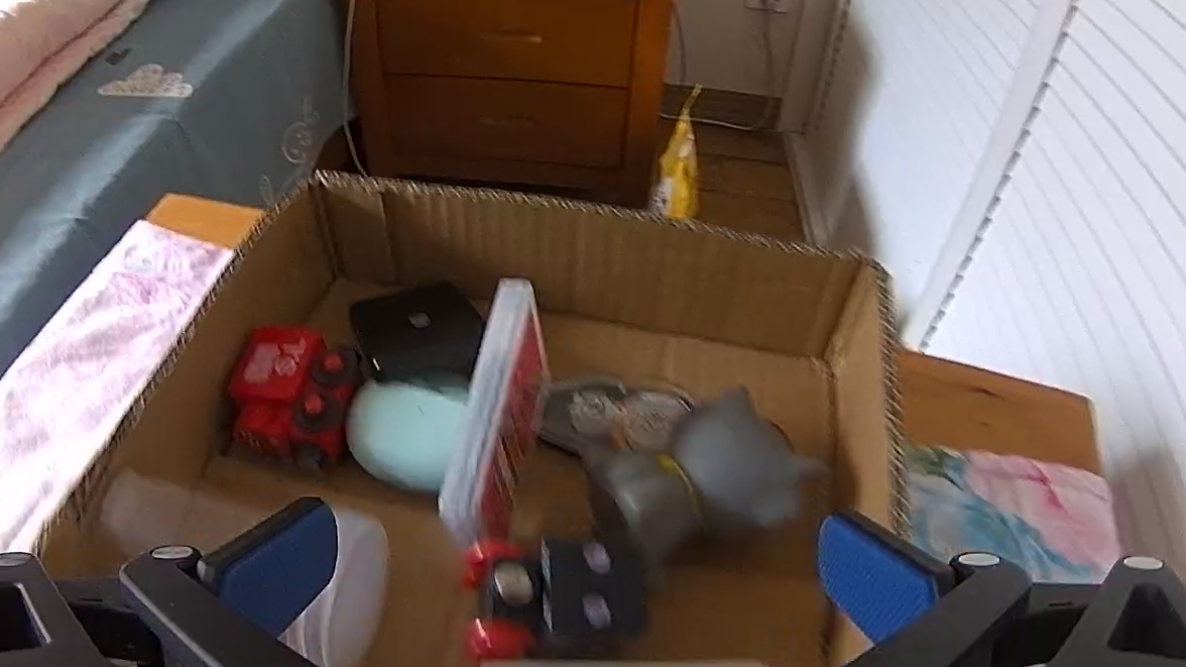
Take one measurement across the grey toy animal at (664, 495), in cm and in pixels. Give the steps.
Actual size ≈ 6.9 cm
Opposite edges: (596, 524), (788, 444)
Apparent size = √((788 − 596)² + (524 − 444)²) = 208 px
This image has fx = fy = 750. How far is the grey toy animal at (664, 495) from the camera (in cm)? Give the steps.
Distance from the camera = focal length × actual size ÷ apparent size = 750 × 6.9 ÷ 208 = 24.9 cm
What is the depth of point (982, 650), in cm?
6.9
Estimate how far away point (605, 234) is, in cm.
30.8
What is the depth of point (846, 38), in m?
1.210
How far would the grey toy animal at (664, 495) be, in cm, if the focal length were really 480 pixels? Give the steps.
Distance from the camera = focal length × actual size ÷ apparent size = 480 × 6.9 ÷ 208 = 15.9 cm
